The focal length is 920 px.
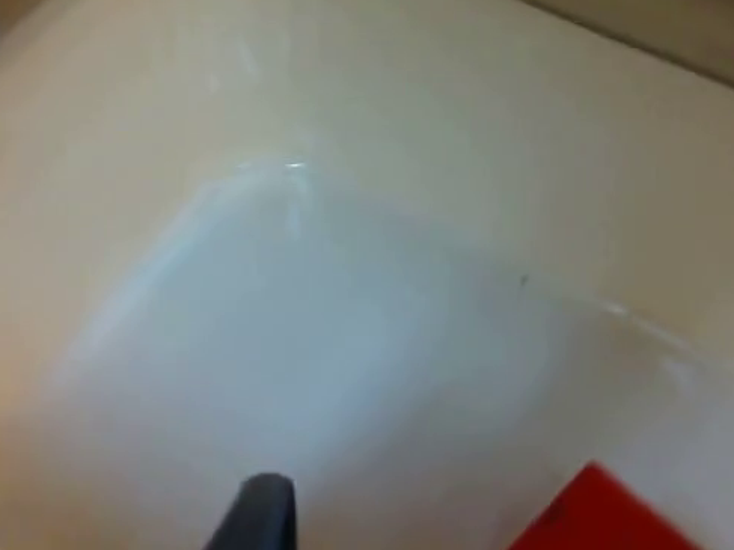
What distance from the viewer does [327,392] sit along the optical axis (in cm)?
35.7

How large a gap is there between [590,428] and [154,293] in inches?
7.12

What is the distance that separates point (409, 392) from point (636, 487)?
0.091 m

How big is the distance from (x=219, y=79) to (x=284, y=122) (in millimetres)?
45

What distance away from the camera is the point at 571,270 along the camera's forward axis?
0.385 m

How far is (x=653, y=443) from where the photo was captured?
0.356 m

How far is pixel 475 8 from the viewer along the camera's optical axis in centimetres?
30.8

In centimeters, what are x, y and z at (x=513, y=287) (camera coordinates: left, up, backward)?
(-6.2, -0.5, -39.1)

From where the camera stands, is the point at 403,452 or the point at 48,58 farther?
the point at 403,452

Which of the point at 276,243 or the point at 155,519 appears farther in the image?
the point at 276,243

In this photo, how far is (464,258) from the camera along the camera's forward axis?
0.395 meters

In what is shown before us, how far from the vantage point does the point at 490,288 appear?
38.9 cm

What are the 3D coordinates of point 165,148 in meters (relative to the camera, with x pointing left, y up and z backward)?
(0.079, 0.050, -0.359)

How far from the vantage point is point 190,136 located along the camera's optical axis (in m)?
0.369

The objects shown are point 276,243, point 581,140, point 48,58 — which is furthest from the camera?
point 276,243

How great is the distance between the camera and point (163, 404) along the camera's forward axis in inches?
13.71

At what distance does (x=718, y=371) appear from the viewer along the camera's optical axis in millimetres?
374

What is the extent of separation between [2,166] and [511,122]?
0.579ft

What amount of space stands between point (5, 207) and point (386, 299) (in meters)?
0.157

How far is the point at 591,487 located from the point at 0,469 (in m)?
0.216

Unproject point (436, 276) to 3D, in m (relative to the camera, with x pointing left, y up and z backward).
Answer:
(-0.029, -0.001, -0.390)

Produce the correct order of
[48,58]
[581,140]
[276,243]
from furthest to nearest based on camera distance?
[276,243] → [581,140] → [48,58]

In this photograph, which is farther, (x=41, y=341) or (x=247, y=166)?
(x=247, y=166)
